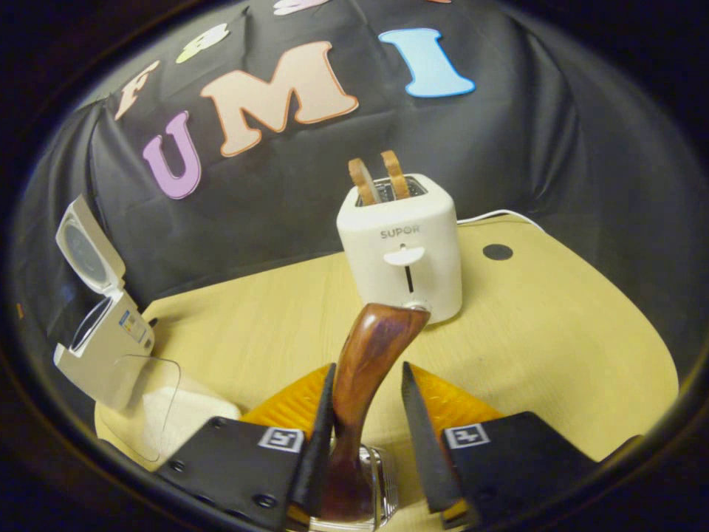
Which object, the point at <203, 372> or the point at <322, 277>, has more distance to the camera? The point at <322, 277>.
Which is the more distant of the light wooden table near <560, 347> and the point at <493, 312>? The point at <493, 312>.
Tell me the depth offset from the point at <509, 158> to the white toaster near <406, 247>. -0.205 m.
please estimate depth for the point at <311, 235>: 0.620 m.
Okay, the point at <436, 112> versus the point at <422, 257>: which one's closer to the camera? The point at <422, 257>.
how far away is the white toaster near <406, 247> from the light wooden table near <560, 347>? 0.218 m.
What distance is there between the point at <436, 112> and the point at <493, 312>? 0.488 m.
